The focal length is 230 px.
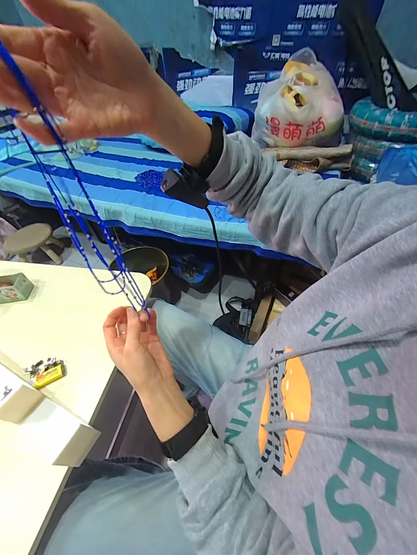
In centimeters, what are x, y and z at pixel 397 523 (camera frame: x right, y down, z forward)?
(12.0, 15.7, 14.6)

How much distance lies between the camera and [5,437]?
1.185 ft

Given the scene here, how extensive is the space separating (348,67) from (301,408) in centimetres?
140.9

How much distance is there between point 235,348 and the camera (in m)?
0.576

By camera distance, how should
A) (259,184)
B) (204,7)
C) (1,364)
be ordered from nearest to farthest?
1. (259,184)
2. (1,364)
3. (204,7)

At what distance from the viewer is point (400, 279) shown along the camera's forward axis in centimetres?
22.6

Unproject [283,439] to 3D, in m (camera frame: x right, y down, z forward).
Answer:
(0.081, 0.174, 0.245)

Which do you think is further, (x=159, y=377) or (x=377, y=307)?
(x=159, y=377)

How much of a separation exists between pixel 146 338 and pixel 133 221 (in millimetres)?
642

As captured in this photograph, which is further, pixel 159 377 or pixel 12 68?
pixel 159 377

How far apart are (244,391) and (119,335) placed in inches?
9.44

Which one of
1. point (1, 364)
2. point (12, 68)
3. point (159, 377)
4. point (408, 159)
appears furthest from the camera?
point (408, 159)

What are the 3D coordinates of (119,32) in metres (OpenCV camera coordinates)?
(-0.071, -0.195, 0.180)

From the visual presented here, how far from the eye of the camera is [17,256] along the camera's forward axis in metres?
1.278

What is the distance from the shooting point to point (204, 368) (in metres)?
0.548

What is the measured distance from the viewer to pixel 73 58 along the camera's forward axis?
18.0 centimetres

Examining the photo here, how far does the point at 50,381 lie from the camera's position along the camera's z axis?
1.315 feet

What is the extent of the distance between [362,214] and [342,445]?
233 millimetres

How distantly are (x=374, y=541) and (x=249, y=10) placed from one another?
1554mm

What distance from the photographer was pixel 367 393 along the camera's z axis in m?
0.194

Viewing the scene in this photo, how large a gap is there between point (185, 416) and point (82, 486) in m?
0.235

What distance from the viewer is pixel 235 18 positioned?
1028 millimetres

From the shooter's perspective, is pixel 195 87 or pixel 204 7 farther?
pixel 195 87
